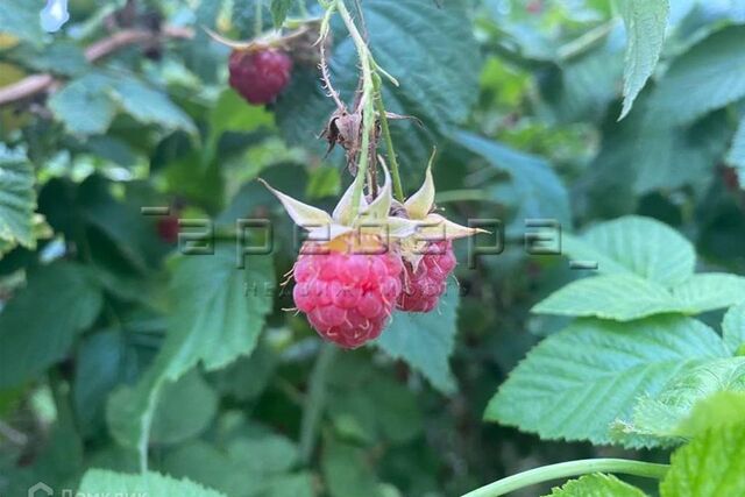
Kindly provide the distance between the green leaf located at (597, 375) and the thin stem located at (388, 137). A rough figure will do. approximately 3 inches
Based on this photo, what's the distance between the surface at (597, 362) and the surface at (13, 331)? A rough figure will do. approximately 7 inches
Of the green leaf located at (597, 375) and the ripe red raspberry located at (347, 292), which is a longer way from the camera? the green leaf
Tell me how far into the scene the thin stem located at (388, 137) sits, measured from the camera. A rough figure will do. approximately 9 inches
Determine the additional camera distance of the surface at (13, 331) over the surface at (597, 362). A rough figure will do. approximately 3 inches
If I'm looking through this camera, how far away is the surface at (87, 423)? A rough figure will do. approximately 13 inches
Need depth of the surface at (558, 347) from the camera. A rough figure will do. approximately 10 inches
